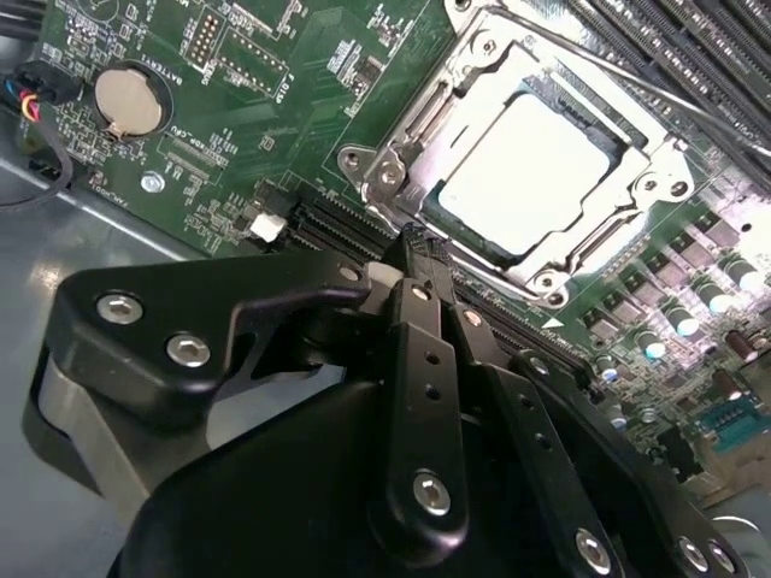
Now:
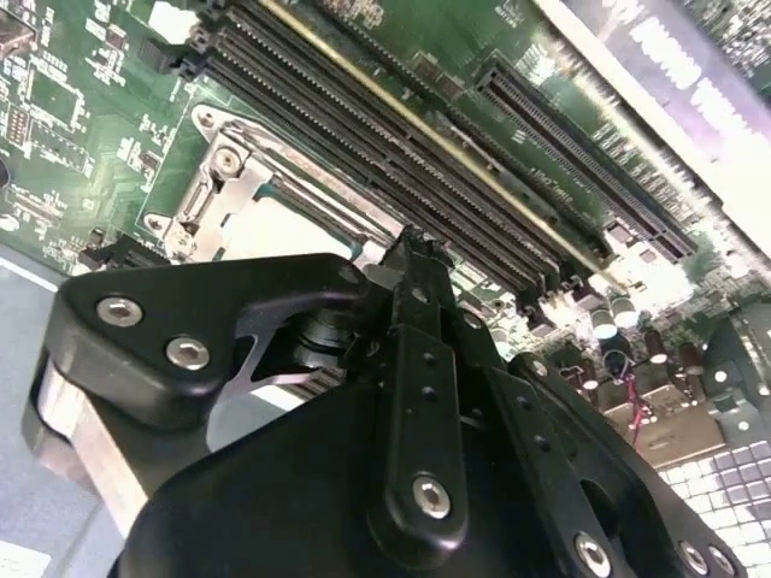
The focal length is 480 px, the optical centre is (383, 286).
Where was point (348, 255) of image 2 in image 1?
[606, 169]
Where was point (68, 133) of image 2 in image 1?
[270, 40]
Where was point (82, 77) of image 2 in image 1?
out of view
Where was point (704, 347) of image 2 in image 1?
out of view
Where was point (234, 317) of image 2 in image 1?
on the gripper
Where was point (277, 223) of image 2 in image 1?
[531, 131]
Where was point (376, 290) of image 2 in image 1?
on the gripper
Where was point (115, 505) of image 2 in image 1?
on the gripper
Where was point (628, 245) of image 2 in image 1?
out of view
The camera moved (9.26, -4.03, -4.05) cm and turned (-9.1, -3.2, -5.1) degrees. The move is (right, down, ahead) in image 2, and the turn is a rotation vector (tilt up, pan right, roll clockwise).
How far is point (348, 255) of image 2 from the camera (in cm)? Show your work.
In image 1: (606, 169)
Lens distortion: small
Without the rotation = (606, 169) rotated by (9.1, 3.2, 5.1) degrees = (666, 103)
Parallax in x = 666 - 348 = 318 px
Pixels from centre = 666 - 383 = 283 px
Depth = (focal length * move right - pixels from centre * move ahead) / parallax = (480 * 9.26 - 283 * (-4.05)) / 318 = (4444.8 - (-1146.15)) / 318 = 5590.95 / 318 = 17.6 cm
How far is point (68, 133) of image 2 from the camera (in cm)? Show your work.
In image 1: (270, 40)
Lens distortion: small
Without the rotation = (270, 40) rotated by (9.1, 3.2, 5.1) degrees = (316, -71)
Parallax in x = 316 - 68 = 248 px
Pixels from centre = 316 - 383 = -67 px
Depth = (focal length * move right - pixels from centre * move ahead) / parallax = (480 * 9.26 - (-67) * (-4.05)) / 248 = (4444.8 - 271.35) / 248 = 4173.45 / 248 = 16.8 cm
